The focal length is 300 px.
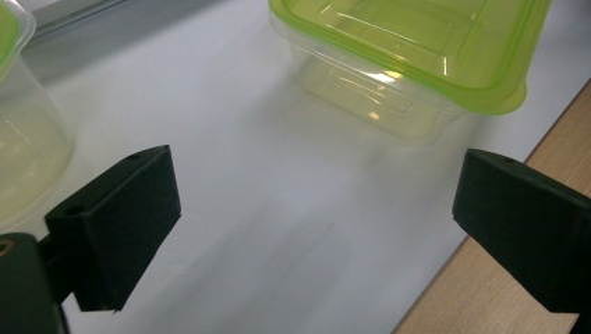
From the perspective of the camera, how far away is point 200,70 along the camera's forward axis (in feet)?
0.584

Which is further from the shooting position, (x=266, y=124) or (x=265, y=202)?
(x=266, y=124)

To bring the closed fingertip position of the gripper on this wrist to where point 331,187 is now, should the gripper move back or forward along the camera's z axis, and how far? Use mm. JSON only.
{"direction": "forward", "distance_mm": 35}

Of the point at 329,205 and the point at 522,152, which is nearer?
the point at 329,205

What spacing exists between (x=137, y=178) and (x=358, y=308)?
9.6 cm

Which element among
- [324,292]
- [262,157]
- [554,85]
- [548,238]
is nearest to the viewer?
[548,238]

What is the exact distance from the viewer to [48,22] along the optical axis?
0.587ft

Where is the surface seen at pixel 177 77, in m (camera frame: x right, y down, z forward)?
(-0.068, -0.052, 0.175)

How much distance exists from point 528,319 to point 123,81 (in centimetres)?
22.9

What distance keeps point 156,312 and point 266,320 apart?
4.3 centimetres

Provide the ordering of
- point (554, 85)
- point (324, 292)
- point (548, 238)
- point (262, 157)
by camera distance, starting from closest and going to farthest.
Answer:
point (548, 238)
point (324, 292)
point (262, 157)
point (554, 85)

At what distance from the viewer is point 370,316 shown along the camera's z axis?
0.392 ft

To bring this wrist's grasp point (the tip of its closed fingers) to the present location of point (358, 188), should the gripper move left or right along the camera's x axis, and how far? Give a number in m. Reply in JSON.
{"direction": "right", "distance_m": 0.021}

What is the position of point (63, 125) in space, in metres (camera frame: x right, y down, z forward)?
(-0.120, -0.021, 0.155)

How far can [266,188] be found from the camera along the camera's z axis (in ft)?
0.472

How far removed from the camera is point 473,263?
13.2 centimetres

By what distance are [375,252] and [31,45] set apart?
0.227 meters

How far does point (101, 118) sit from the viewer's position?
0.158 metres

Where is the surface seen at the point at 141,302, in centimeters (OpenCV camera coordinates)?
(-6.0, 5.3, 11.7)

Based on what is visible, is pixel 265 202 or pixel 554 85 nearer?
pixel 265 202

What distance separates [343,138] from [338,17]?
3.87 inches

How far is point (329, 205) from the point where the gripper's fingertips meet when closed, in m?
0.034

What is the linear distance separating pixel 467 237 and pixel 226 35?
0.588 feet

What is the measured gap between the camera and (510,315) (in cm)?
12.4

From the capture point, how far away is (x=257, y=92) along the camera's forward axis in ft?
0.565

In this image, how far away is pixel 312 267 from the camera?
12.7cm

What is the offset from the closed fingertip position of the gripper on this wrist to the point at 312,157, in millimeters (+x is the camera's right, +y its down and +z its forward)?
(-1, -7, 42)
